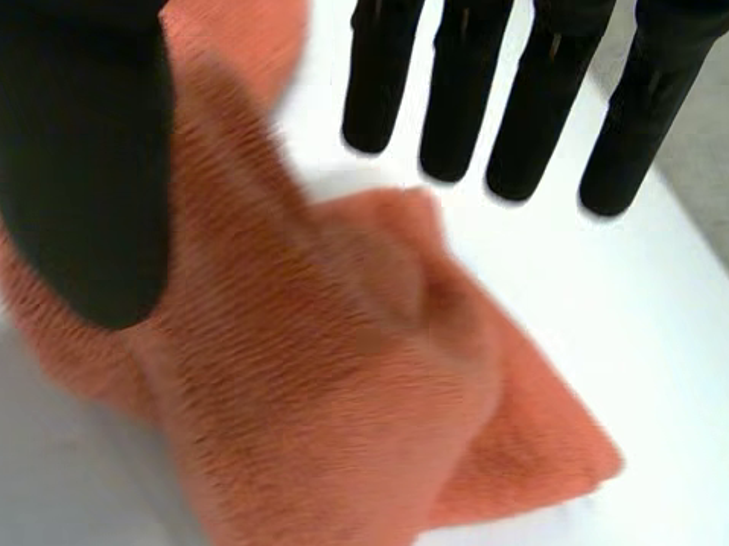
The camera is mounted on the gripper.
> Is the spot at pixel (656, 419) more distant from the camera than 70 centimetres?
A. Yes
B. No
B
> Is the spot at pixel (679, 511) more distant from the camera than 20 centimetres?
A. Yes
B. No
A
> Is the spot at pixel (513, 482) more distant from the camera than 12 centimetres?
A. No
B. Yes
B
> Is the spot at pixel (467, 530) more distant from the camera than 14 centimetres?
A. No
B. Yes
B
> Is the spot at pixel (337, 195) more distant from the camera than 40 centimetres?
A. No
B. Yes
A
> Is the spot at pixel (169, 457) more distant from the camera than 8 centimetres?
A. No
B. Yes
B
